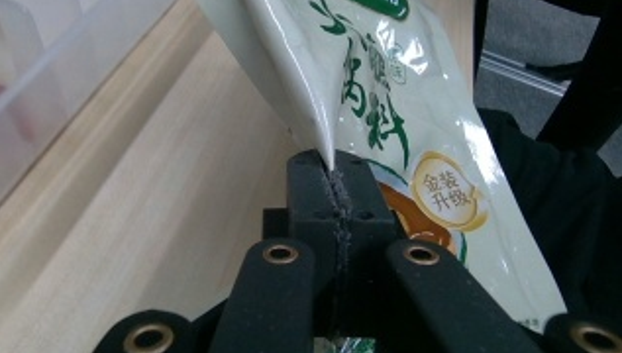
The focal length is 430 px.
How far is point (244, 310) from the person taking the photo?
0.057m

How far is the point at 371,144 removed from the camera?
12.1 centimetres

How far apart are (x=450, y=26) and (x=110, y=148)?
23.8 centimetres

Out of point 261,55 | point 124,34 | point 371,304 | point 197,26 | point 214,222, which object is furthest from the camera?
point 197,26

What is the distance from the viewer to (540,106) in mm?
1259

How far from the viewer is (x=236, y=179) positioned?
197 mm

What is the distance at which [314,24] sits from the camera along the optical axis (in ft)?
0.369

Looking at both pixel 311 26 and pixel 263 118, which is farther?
pixel 263 118

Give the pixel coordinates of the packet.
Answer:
(362, 71)

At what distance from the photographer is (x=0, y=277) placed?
152 mm

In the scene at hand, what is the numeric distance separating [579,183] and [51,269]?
0.341 metres

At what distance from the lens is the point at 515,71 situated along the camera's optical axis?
130.6 cm

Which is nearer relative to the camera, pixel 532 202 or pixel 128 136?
pixel 128 136

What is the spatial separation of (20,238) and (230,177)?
88mm

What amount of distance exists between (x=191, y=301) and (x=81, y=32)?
11.4 centimetres

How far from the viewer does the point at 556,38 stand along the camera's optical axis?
4.765 ft

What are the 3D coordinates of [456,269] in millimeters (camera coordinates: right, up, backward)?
(22, -14, -68)

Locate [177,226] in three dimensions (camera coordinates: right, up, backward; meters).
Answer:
(-0.057, -0.021, -0.178)
